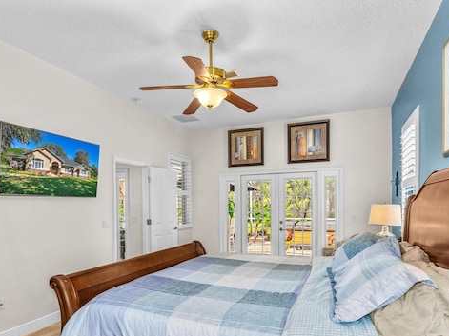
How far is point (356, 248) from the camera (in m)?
2.323
